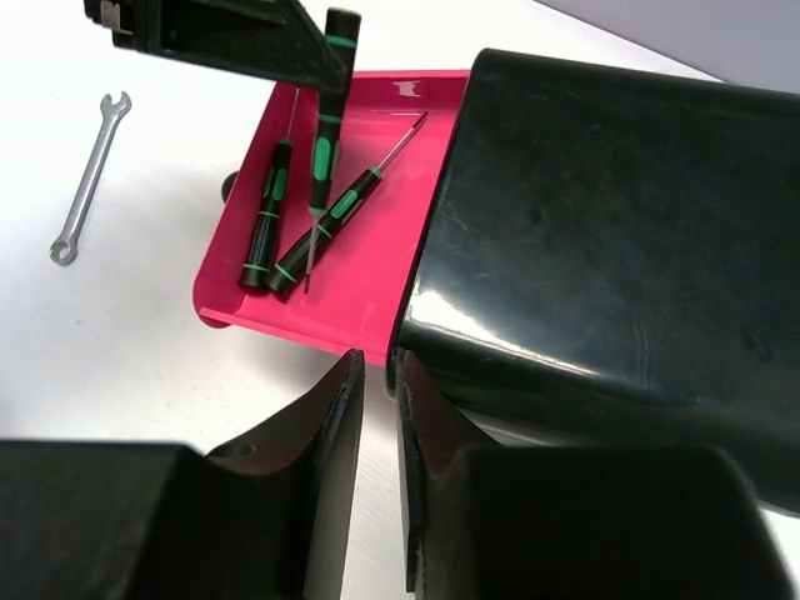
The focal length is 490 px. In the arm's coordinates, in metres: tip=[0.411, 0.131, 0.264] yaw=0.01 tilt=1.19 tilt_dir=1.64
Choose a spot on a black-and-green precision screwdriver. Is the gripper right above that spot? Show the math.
Black-and-green precision screwdriver: at (288, 274)
Where the gripper would land: (403, 389)
Error right in the picture ≈ -0.077 m
Error up in the picture ≈ 0.077 m
Picture right, in the arm's axes = (cos(yaw), sin(yaw)) = (cos(0.01), sin(0.01)) = (1.000, 0.010)
Picture up, in the arm's axes = (-sin(yaw), cos(yaw)) = (-0.010, 1.000)
Move = error right * picture right + error up * picture up = -0.077 * (1.000, 0.010) + 0.077 * (-0.010, 1.000) = (-0.078, 0.076) m
Goal = tip + move = (0.411, 0.131) + (-0.078, 0.076) = (0.333, 0.207) m
Distance to move = sqrt((-0.078)^2 + 0.076^2) = 0.109 m
Lined up (within 0.02 m)? 0.109 >= 0.02, so no
